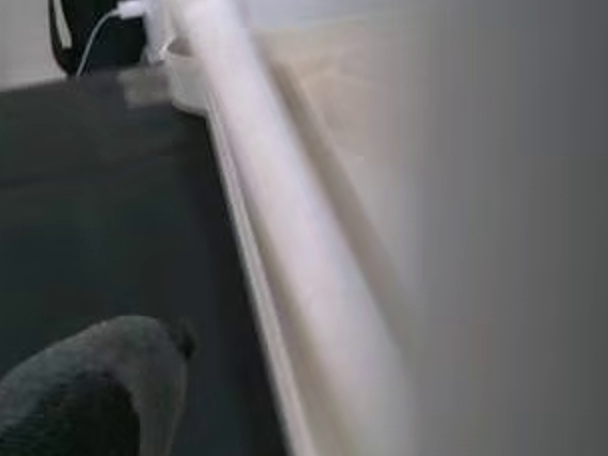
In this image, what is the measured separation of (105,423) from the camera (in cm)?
7.6

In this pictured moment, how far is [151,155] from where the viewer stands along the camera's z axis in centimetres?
46.1

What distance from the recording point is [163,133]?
479 millimetres

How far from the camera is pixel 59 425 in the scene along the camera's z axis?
73mm
